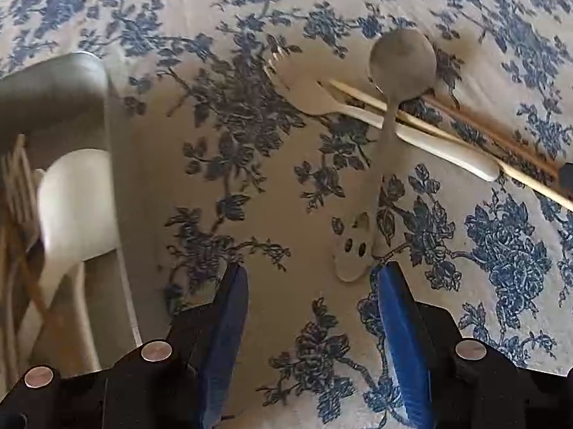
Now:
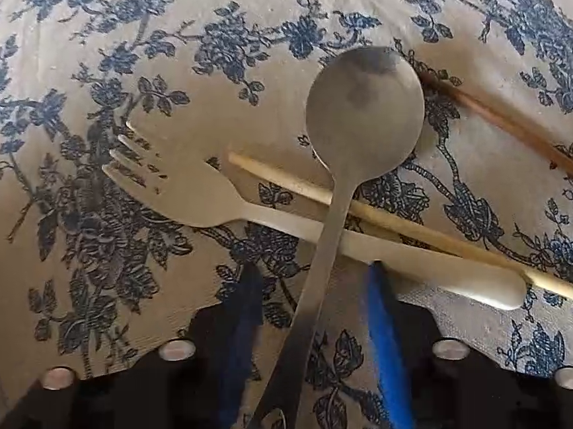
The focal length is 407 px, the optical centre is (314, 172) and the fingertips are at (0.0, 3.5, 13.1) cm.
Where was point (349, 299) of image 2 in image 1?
[398, 160]
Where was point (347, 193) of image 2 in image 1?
[395, 106]
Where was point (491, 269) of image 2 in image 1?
[478, 156]
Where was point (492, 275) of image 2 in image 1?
[479, 159]
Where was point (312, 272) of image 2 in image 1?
[378, 142]
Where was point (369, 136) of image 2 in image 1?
[407, 73]
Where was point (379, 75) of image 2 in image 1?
[413, 41]
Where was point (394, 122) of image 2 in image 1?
[421, 65]
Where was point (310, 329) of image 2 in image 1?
[379, 172]
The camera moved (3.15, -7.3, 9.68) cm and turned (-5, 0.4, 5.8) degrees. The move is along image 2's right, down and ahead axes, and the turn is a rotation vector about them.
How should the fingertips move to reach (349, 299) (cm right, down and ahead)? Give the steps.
In image 1: (398, 160)
Lens distortion: small
With the camera's turn undone = (398, 160) rotated by (5, -0.4, -5.8) degrees = (392, 116)
Parallax in y = 116 − 299 = -183 px
Pixels from centre = 116 − 172 = -56 px
Depth = (focal length × move down − pixels from centre × move ahead) / parallax = (407 × (-7.3) − (-56) × 9.68) / (-183) = (-2971.1 − (-542.08)) / (-183) = -2429.02 / (-183) = 13.3 cm
Right of the camera ≈ 1.2 cm
Down from the camera ≈ 4.3 cm
Offset = (right, down, depth) − fingertips = (1.2, 4.3, 13.3) − (0.0, 3.5, 13.1) = (1.2, 0.8, 0.2) cm
Between the fingers? yes
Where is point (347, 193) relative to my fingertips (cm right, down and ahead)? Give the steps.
In image 1: (395, 106)
Lens distortion: small
With the camera's turn undone = (395, 106) rotated by (5, -0.4, -5.8) degrees = (385, 61)
Parallax in y = 61 − 193 = -132 px
Pixels from centre = 61 − 172 = -111 px
Depth = (focal length × move down − pixels from centre × move ahead) / parallax = (407 × (-7.3) − (-111) × 9.68) / (-132) = (-2971.1 − (-1074.48)) / (-132) = -1896.62 / (-132) = 14.4 cm
Right of the camera = (x − centre x) × depth / focal length = (347 − 314) × 14.4 / 407 = 1.2 cm
Down from the camera = (y − centre y) × depth / focal length = (193 − 172) × 14.4 / 407 = 0.7 cm
Offset = (right, down, depth) − fingertips = (1.2, 0.7, 14.4) − (0.0, 3.5, 13.1) = (1.2, -2.8, 1.3) cm
Between the fingers? no
